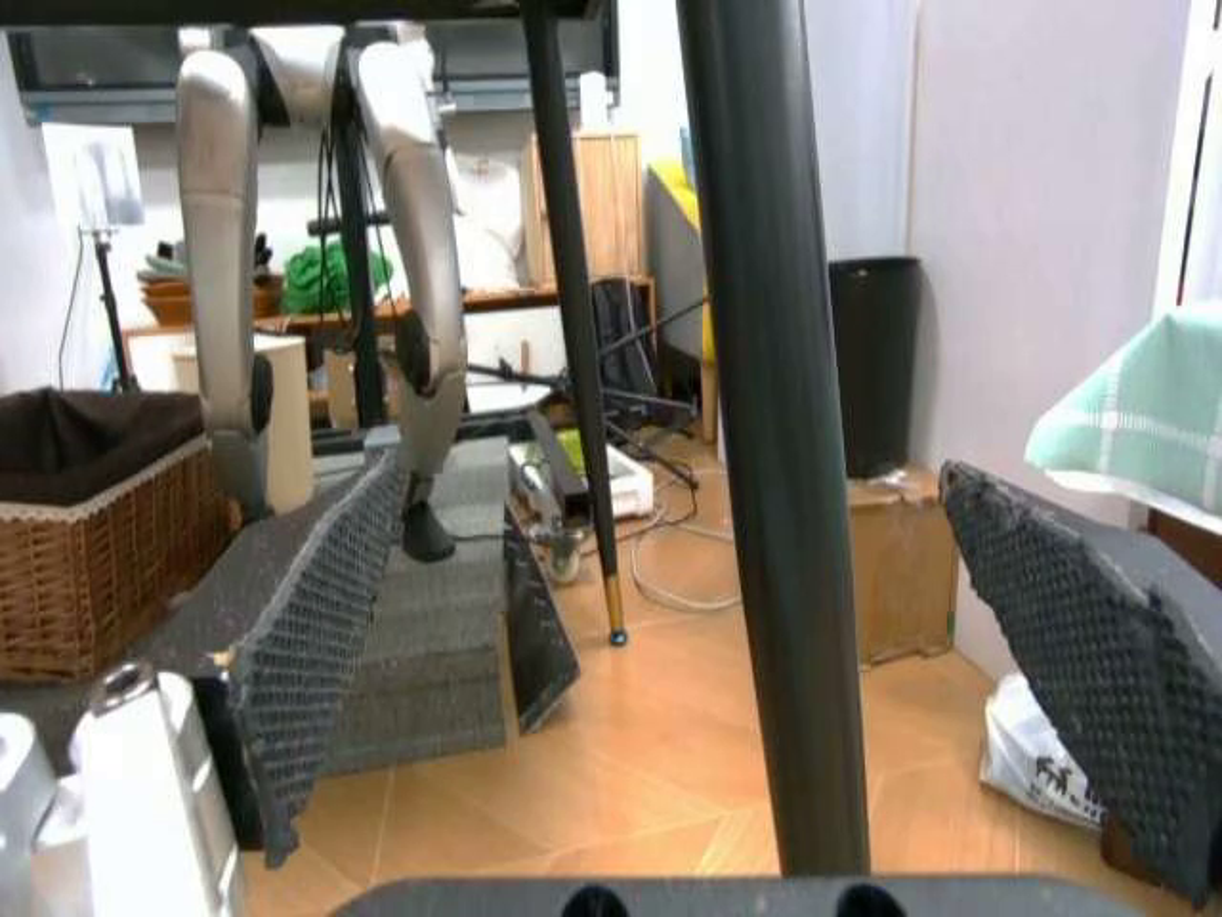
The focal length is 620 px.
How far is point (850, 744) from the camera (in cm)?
26.8
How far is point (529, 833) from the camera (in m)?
0.69
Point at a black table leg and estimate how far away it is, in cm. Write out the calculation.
Pixel: (764, 440)
Edge pixels: (727, 442), (840, 429)
Apparent size = sqrt((840 - 727)**2 + (442 - 429)**2) = 114 px
True size ~ 4.8 cm
Depth = focal length * true size / apparent size = 620 * 4.8 / 114 = 26.1 cm
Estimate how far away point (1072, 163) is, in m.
0.72
